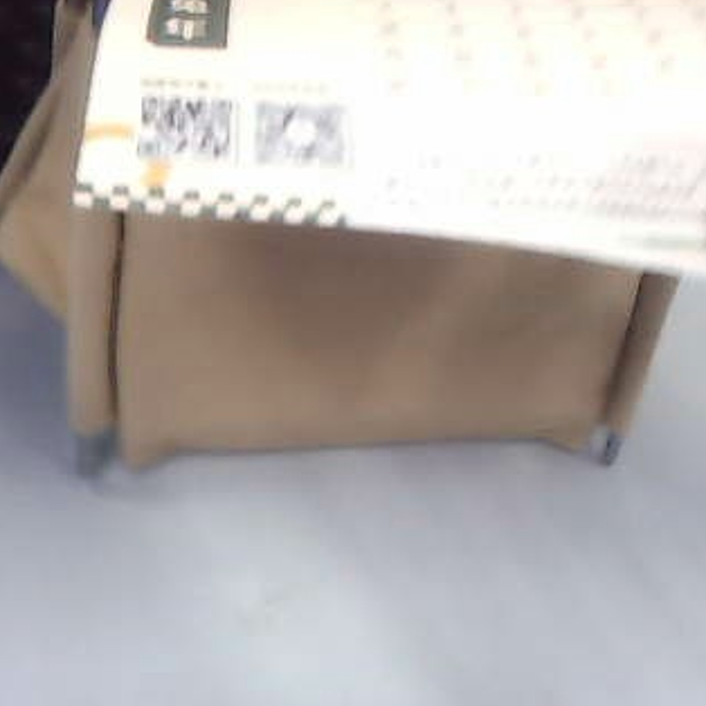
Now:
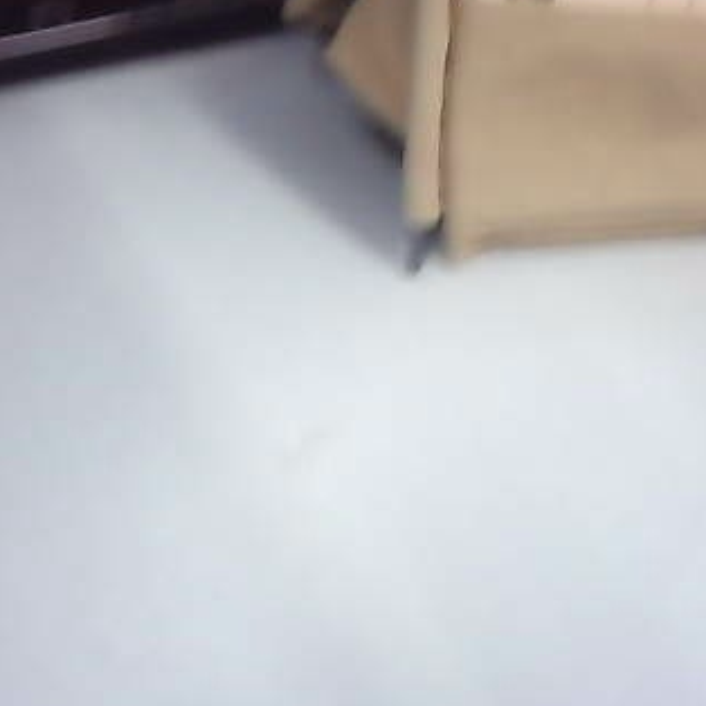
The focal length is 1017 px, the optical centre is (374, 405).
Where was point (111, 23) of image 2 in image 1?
hidden
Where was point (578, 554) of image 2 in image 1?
out of view
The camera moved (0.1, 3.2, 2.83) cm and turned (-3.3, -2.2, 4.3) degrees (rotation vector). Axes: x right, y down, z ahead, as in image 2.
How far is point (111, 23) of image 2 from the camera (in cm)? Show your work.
Same point in image 1: hidden, so can't triangulate
Depth ~ 34.2 cm
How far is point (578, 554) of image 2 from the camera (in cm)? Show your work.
Same point in image 1: out of view, so can't triangulate
Depth ~ 26.3 cm
